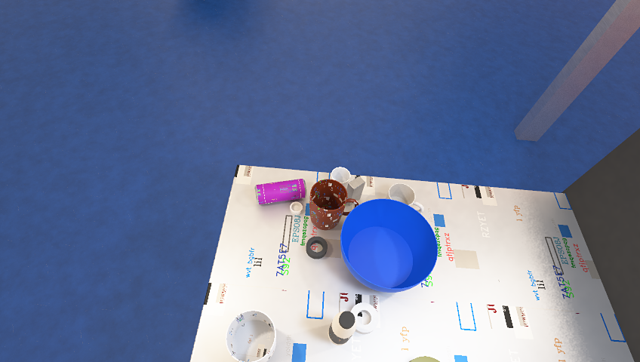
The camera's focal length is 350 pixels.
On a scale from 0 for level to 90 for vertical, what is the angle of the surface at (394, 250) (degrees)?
0 degrees
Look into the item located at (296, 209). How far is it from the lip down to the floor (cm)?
1 centimetre
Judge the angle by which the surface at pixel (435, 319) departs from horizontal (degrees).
0 degrees
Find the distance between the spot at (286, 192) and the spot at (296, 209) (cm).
6 centimetres
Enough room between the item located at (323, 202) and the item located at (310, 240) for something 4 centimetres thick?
no
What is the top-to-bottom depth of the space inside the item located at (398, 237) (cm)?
9 centimetres
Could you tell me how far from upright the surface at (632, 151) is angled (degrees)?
0 degrees
